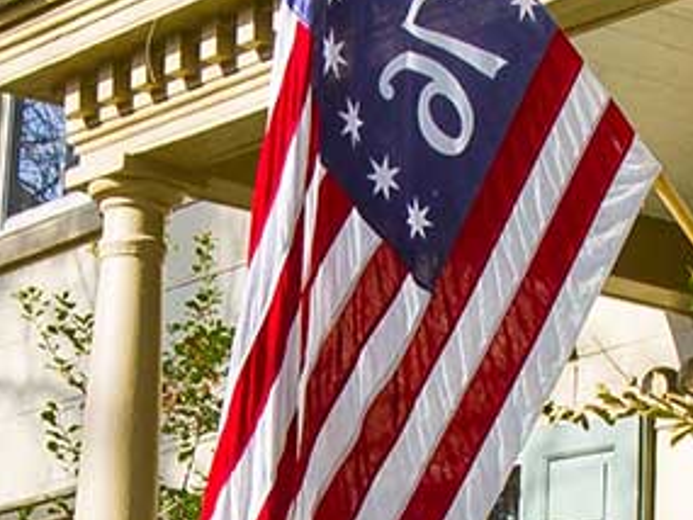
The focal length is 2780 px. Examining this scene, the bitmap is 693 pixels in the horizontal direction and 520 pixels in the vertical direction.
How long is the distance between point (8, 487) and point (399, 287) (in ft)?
14.9

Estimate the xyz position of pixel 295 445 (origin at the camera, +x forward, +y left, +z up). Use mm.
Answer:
(5327, 98, -357)

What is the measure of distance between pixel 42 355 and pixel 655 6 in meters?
4.06

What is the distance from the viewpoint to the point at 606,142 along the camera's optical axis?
5.41 metres

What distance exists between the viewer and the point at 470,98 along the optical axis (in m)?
5.34

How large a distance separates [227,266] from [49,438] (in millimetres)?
788

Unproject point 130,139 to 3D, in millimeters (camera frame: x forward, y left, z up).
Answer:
(7232, 561, 312)

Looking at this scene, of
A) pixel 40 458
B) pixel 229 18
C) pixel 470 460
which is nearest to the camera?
pixel 470 460

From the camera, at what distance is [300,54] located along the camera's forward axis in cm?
543

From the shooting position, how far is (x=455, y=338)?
209 inches

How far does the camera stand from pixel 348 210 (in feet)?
17.7

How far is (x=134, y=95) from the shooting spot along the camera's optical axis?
726 centimetres

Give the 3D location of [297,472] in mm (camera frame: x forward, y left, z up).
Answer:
(5318, 93, -408)

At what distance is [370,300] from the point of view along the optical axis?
5348 millimetres

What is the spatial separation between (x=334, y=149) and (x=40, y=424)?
172 inches

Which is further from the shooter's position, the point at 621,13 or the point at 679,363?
the point at 679,363

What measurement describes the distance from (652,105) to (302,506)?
1849 millimetres

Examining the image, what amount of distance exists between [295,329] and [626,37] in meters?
1.37

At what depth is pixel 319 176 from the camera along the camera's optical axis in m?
5.42

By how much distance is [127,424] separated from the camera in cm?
709

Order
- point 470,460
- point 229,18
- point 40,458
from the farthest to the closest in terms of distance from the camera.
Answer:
1. point 40,458
2. point 229,18
3. point 470,460

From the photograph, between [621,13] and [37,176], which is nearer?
[621,13]

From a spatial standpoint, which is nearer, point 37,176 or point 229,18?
point 229,18
